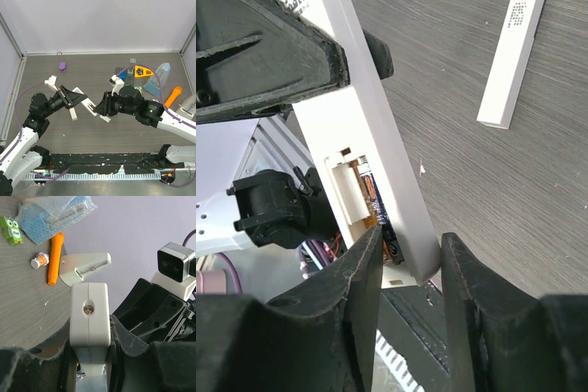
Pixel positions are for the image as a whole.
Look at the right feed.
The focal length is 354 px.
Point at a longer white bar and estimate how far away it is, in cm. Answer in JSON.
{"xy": [513, 61], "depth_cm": 35.9}
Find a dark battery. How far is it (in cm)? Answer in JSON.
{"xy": [375, 200], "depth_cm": 14.1}
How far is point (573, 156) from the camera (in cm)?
33.9
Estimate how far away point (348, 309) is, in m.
0.070
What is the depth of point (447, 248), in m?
0.120
